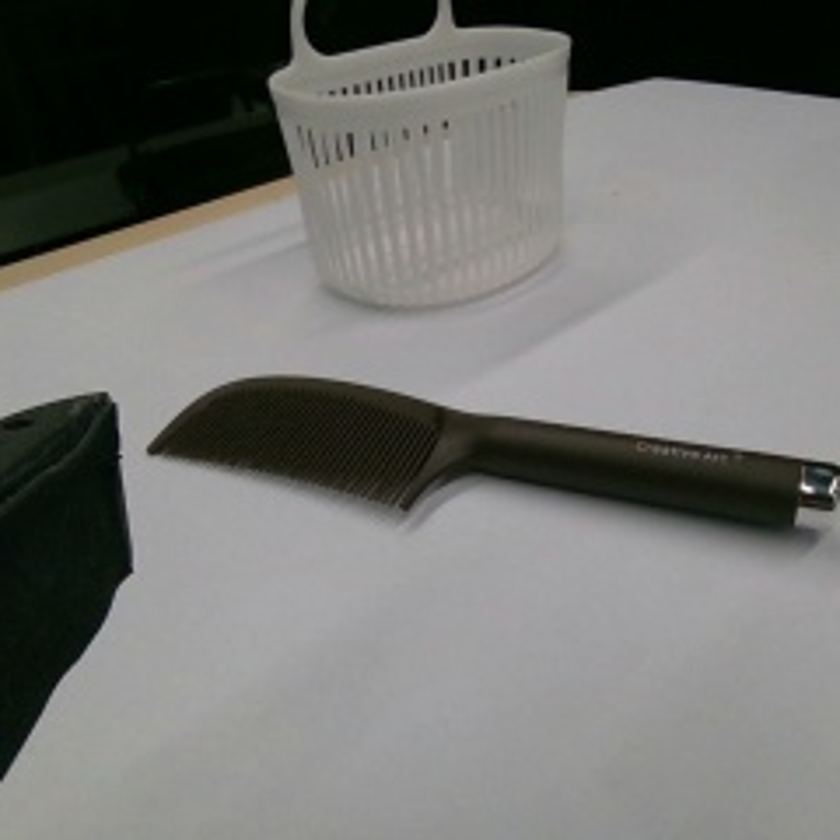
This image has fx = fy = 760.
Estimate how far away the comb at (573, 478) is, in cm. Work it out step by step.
Actual size ≈ 20.5 cm
Edge pixels: (179, 413), (797, 516)
Size in the image = sqrt((797 - 179)^2 + (516 - 413)^2) = 627 px
Depth = focal length * actual size / size in the image = 760 * 20.5 / 627 = 24.8 cm
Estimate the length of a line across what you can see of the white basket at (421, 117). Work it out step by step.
Actual size ≈ 11.7 cm
Edge pixels: (288, 154), (558, 154)
Size in the image = 558 - 288 = 270 px
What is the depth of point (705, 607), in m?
0.192
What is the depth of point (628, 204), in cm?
43.6
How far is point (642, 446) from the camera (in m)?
0.221
